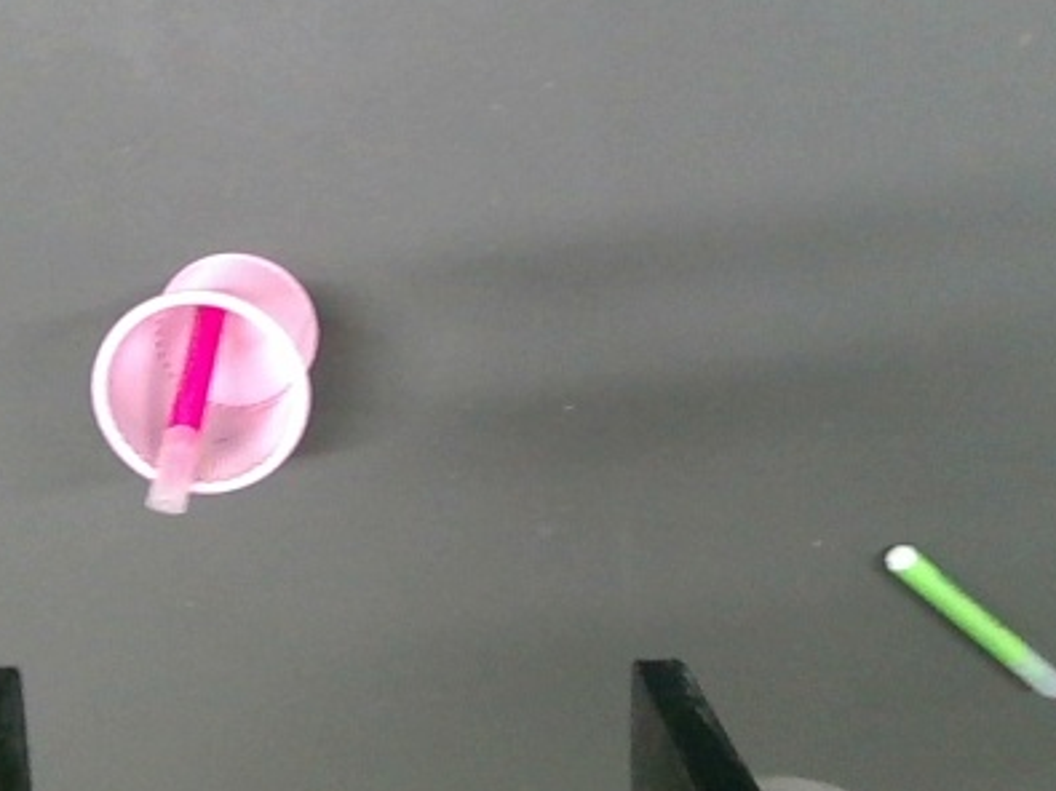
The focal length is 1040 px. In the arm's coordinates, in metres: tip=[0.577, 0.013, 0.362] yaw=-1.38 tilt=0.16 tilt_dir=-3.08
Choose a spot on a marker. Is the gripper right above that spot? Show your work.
Marker: at (185, 396)
Spot straight below the gripper: (392, 285)
Error right in the image: about -0.089 m
Error up in the image: about -0.033 m
Image right, in the arm's axes = (cos(yaw), sin(yaw)) = (cos(-1.38), sin(-1.38)) = (0.190, -0.982)
Image up, in the arm's axes = (-sin(yaw), cos(yaw)) = (0.982, 0.190)
Move = error right * image right + error up * image up = -0.089 * (0.190, -0.982) + (-0.033) * (0.982, 0.190) = (-0.049, 0.081) m
New position = tip + move = (0.577, 0.013) + (-0.049, 0.081) = (0.528, 0.094) m
Distance to move = sqrt((-0.049)^2 + 0.081^2) = 0.095 m
Lined up (within 0.02 m)? 0.095 >= 0.02, so no
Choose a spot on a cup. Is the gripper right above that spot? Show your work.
Cup: at (249, 444)
Spot straight below the gripper: (392, 285)
Error right in the image: about -0.065 m
Error up in the image: about -0.061 m
Image right, in the arm's axes = (cos(yaw), sin(yaw)) = (cos(-1.38), sin(-1.38)) = (0.190, -0.982)
Image up, in the arm's axes = (-sin(yaw), cos(yaw)) = (0.982, 0.190)
Move = error right * image right + error up * image up = -0.065 * (0.190, -0.982) + (-0.061) * (0.982, 0.190) = (-0.072, 0.052) m
New position = tip + move = (0.577, 0.013) + (-0.072, 0.052) = (0.505, 0.065) m
Distance to move = sqrt((-0.072)^2 + 0.052^2) = 0.089 m
Lined up (within 0.02 m)? 0.089 >= 0.02, so no
